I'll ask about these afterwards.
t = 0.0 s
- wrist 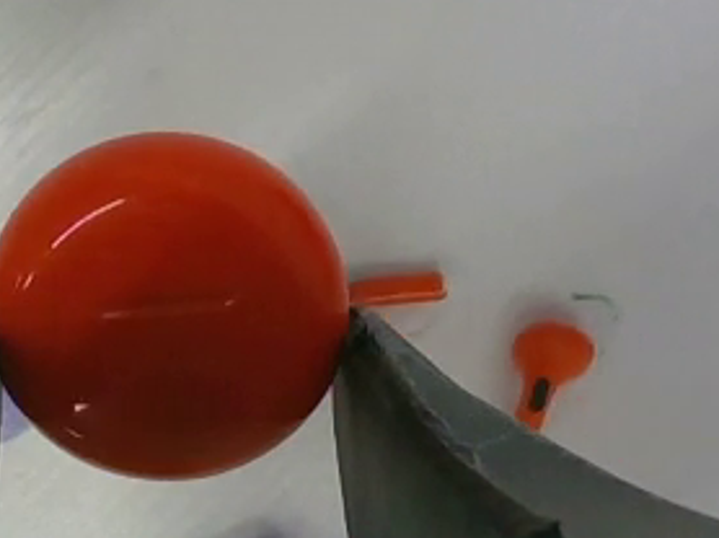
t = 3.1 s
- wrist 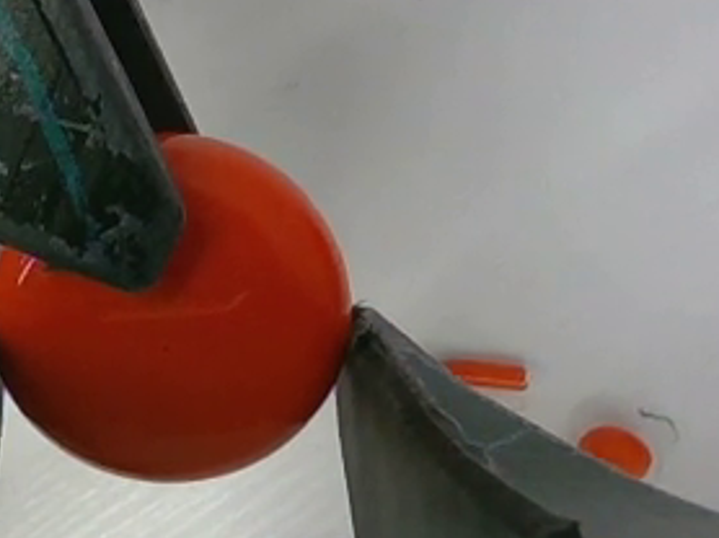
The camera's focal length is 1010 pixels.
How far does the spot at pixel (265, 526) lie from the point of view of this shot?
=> About 261 millimeters
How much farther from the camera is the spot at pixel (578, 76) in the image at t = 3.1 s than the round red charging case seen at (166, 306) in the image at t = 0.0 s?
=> 144 millimeters
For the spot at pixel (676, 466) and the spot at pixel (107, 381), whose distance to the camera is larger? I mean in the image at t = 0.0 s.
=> The spot at pixel (676, 466)
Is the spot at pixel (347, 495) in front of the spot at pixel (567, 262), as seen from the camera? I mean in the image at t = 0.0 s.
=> Yes
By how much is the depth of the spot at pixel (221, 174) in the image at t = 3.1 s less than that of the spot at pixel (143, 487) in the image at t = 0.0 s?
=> 95 millimeters
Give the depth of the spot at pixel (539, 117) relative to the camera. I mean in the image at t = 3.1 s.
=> About 268 millimeters
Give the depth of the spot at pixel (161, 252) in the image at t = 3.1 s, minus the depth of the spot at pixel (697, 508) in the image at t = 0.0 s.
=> -119 millimeters
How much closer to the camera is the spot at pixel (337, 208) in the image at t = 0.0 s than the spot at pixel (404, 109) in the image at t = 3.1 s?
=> 48 millimeters
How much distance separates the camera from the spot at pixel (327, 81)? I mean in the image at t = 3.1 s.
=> About 269 millimeters
